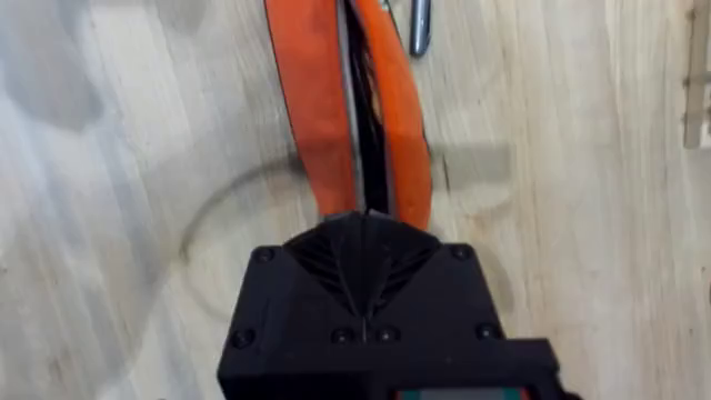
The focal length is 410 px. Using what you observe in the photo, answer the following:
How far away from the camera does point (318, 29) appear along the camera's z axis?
0.220 meters

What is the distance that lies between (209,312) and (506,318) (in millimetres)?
239

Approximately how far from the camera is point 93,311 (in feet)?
1.049

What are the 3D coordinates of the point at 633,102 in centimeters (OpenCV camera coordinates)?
(20.9, -7.0, 31.0)

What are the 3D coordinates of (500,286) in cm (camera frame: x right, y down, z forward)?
(11.3, 7.4, 32.7)

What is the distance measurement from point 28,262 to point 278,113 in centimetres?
22.5

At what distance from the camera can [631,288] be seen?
0.331 meters

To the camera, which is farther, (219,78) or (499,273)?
(499,273)

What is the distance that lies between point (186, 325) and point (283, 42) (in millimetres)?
231

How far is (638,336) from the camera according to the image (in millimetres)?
337

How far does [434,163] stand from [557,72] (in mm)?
114

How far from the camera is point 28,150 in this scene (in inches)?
11.84

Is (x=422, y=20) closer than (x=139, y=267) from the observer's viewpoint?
Yes

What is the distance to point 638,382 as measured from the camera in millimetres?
343

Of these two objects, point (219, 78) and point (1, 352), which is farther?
point (1, 352)

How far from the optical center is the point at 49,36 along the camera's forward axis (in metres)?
0.290

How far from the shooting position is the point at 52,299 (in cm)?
31.7

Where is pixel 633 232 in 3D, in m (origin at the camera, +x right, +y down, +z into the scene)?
(0.219, 0.031, 0.325)

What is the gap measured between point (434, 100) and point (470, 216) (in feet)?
0.307

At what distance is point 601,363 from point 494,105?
0.235m

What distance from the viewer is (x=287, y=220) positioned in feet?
1.032
